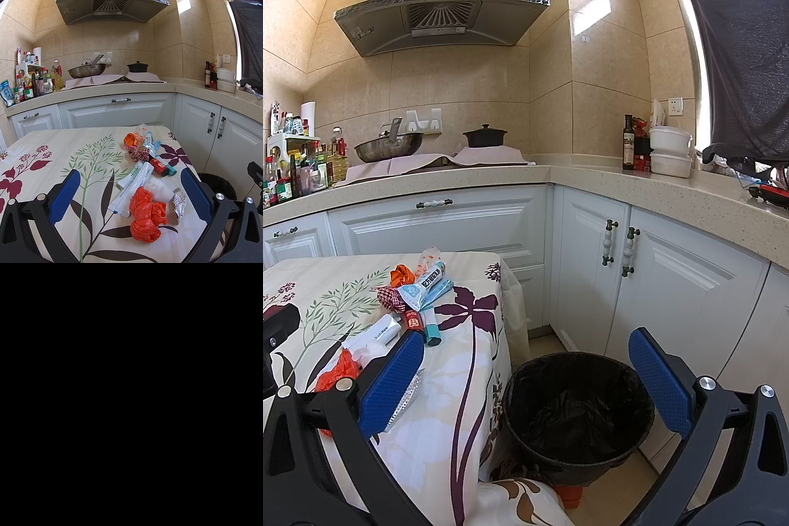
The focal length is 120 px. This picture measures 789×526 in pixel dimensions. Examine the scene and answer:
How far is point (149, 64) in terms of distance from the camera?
1.222 metres

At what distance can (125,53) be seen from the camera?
1.110m

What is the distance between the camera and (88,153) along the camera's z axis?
0.365 metres

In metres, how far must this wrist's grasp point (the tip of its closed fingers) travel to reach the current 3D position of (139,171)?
0.137

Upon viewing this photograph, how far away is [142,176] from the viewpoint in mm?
244

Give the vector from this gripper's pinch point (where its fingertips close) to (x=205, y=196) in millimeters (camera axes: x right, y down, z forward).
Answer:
(54, 5, -63)

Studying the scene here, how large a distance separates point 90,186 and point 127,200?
0.313ft

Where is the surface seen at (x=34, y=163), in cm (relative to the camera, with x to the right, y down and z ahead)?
(-31.6, 10.1, 30.1)

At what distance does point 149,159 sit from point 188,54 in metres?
0.965

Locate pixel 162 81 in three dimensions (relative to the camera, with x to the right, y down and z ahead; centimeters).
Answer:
(23.5, -37.9, 86.5)

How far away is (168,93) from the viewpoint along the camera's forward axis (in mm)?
820

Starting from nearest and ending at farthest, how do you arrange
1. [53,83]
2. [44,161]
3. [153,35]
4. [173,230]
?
[173,230], [44,161], [53,83], [153,35]

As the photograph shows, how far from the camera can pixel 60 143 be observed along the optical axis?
0.422m

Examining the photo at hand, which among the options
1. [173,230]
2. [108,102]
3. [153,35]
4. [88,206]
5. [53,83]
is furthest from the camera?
[153,35]

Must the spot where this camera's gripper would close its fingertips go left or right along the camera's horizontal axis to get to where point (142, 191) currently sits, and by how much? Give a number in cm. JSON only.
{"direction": "right", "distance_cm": 2.1}

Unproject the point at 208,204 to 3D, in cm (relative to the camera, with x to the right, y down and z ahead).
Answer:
(5.1, 4.7, 5.9)

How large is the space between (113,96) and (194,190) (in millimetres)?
704

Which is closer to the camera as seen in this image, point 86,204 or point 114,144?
point 86,204

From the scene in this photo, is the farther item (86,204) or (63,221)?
(86,204)

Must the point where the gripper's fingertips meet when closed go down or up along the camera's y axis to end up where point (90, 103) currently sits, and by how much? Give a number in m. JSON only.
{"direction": "up", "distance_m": 0.206}

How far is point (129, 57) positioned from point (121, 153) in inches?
45.05

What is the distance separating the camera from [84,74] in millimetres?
792

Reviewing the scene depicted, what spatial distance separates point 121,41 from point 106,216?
139.3cm

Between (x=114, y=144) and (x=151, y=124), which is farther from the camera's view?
(x=151, y=124)

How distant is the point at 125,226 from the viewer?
162mm

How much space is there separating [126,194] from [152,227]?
8.8cm

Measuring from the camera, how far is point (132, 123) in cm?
83.2
